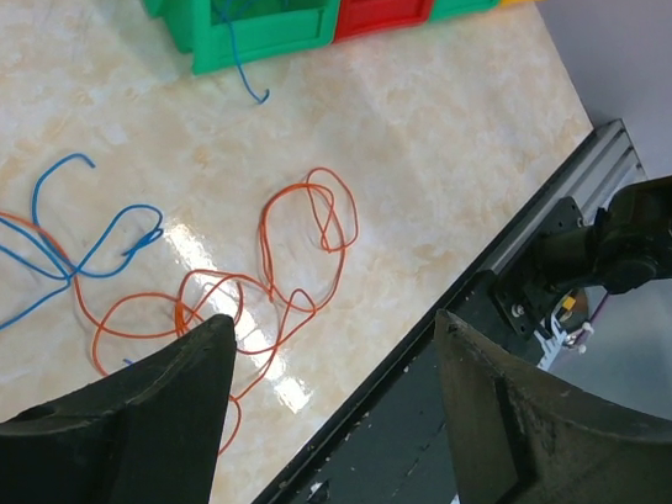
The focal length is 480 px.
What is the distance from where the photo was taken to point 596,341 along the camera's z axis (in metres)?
0.567

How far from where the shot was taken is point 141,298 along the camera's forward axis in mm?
294

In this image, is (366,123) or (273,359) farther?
(366,123)

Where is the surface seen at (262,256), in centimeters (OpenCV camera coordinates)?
(-5.3, 0.4, 34.5)

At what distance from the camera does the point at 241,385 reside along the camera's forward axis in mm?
321

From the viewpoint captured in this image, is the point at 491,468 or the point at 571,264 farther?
the point at 571,264

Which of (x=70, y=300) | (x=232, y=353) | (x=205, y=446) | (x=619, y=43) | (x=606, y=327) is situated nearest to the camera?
(x=205, y=446)

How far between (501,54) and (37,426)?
1.967ft

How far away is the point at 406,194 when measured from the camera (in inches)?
17.15

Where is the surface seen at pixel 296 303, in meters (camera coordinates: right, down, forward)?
(-0.029, 0.038, 0.355)

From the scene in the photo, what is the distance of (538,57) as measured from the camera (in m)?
0.602

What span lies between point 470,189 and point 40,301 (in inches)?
15.20

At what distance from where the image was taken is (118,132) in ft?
0.991

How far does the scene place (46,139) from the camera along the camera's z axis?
0.912 ft

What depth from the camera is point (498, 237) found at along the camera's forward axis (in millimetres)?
503

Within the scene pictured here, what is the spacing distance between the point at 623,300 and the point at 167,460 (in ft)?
2.178

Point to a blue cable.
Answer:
(52, 244)

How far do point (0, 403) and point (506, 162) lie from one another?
0.493 meters
